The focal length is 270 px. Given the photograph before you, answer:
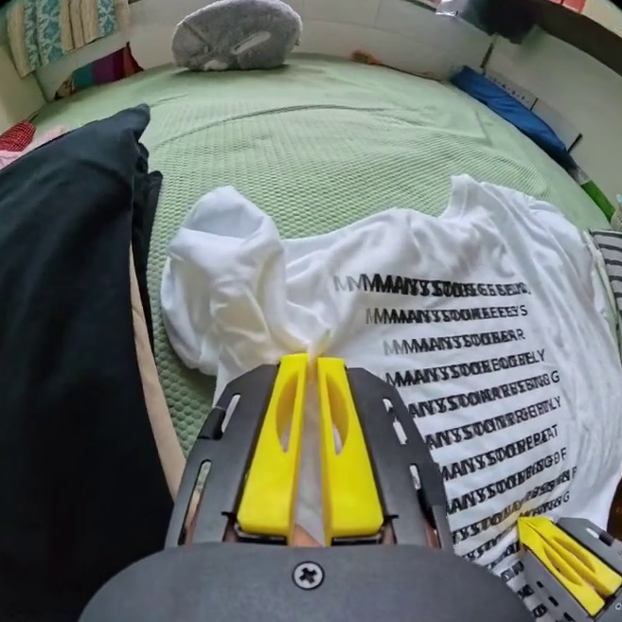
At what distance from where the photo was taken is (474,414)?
206mm

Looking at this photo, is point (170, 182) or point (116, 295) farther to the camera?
point (170, 182)

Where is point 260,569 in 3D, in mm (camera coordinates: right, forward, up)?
(-11, 36, -51)

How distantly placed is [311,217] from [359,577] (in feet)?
1.067

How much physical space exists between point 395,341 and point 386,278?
0.058 meters

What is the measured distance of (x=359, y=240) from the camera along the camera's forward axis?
0.260 m

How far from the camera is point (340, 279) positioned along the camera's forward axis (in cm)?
23.5

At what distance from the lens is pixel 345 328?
218mm

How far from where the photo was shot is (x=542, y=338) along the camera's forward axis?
267 mm

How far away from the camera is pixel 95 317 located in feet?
0.450

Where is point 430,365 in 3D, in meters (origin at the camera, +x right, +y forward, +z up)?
(0.107, 0.222, -0.045)

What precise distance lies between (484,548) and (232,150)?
23.64 inches

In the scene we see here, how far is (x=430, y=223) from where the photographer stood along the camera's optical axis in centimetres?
28.8

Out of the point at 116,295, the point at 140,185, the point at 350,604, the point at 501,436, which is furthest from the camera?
the point at 140,185

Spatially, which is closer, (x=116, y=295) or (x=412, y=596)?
(x=412, y=596)

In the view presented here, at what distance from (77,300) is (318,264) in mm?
188

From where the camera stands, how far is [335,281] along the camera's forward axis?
0.235 m

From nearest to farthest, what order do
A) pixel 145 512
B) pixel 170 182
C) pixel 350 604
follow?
1. pixel 350 604
2. pixel 145 512
3. pixel 170 182

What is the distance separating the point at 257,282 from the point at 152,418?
126 millimetres

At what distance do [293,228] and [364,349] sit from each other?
0.163m

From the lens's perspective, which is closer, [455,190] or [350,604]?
[350,604]

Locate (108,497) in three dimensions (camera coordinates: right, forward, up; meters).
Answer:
(-0.122, 0.102, -0.100)

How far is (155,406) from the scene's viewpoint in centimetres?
16.4
